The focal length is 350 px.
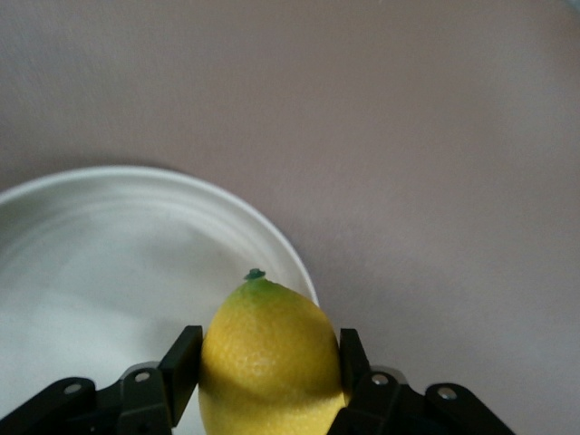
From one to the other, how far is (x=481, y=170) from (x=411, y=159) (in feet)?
0.188

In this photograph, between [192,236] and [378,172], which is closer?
[192,236]

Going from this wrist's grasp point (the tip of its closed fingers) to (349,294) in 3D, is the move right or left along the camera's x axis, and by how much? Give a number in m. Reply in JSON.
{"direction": "right", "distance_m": 0.047}

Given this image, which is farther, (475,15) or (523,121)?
(523,121)

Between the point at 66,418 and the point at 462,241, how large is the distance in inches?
9.47

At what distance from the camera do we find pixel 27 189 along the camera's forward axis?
150 millimetres

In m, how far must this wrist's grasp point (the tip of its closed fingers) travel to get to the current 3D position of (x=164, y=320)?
0.065

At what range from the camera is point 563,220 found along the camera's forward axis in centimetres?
27.3

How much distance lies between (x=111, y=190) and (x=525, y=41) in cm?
27.7

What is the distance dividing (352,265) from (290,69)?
0.407ft

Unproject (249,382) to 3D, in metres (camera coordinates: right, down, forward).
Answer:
(-0.015, 0.056, 0.121)

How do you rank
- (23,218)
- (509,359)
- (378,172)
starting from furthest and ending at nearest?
1. (509,359)
2. (378,172)
3. (23,218)

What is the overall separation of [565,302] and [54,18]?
393mm

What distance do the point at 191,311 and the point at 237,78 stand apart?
0.129 m

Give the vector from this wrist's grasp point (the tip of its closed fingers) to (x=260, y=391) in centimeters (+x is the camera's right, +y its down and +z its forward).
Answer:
(-0.1, -0.4, -4.4)

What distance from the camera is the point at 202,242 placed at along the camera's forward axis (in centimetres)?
18.7

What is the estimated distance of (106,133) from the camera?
0.575ft

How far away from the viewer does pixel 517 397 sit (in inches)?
11.31

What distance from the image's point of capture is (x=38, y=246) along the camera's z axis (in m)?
0.164

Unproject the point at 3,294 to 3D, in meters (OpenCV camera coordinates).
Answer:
(-0.136, 0.034, 0.164)

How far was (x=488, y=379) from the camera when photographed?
0.901ft

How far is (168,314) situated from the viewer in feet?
0.620

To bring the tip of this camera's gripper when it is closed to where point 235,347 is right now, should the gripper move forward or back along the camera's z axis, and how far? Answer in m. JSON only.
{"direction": "back", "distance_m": 0.037}

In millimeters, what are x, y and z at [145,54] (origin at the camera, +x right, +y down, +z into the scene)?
(-74, -84, 175)

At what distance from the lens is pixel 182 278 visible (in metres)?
0.189

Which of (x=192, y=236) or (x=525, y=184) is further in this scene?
(x=525, y=184)

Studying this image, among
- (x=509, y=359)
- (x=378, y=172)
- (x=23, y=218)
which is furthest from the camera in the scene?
(x=509, y=359)
